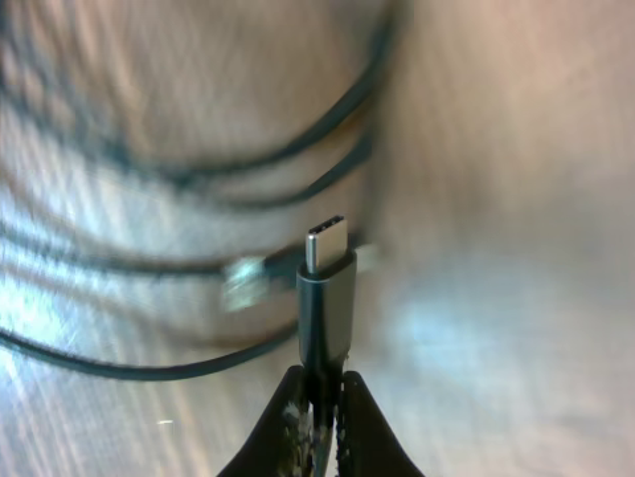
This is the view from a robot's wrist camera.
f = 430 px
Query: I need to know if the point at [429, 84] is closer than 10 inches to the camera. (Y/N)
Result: Y
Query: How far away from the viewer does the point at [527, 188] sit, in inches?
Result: approx. 5.4 inches
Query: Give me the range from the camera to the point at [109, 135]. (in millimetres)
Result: approx. 134 millimetres
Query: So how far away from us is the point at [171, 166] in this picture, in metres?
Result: approx. 0.136 metres
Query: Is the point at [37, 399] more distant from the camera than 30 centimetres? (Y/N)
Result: N
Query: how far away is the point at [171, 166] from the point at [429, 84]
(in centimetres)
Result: approx. 8.5 centimetres
